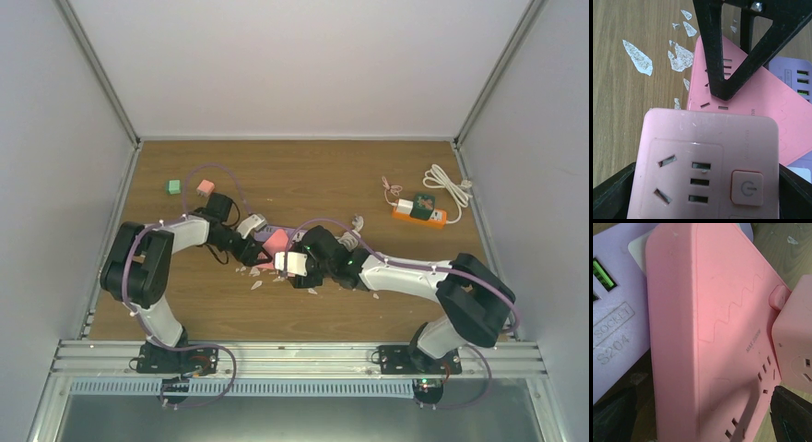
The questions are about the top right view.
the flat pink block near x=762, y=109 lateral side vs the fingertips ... right
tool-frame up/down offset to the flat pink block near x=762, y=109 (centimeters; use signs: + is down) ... -1.0
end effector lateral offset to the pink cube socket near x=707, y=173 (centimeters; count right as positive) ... 0.1
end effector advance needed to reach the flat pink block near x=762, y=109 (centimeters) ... 5.6
